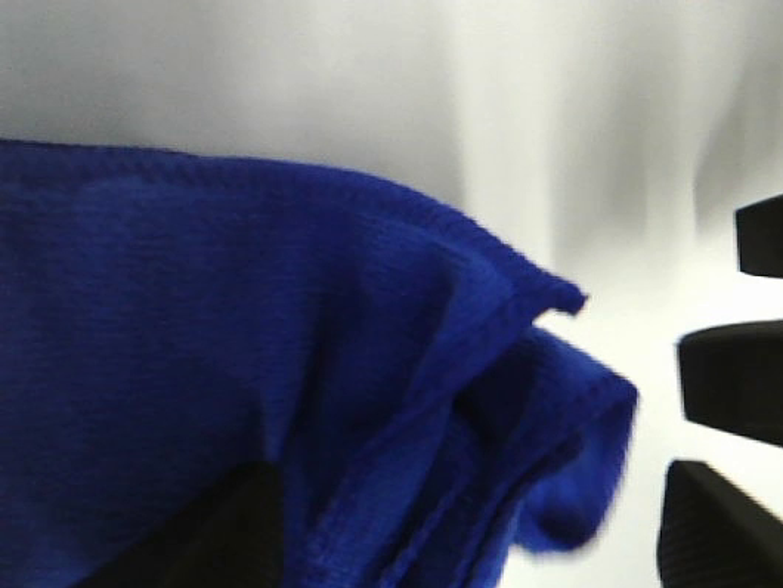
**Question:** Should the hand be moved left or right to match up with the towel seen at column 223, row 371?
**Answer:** left

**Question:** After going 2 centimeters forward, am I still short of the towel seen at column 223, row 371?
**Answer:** no

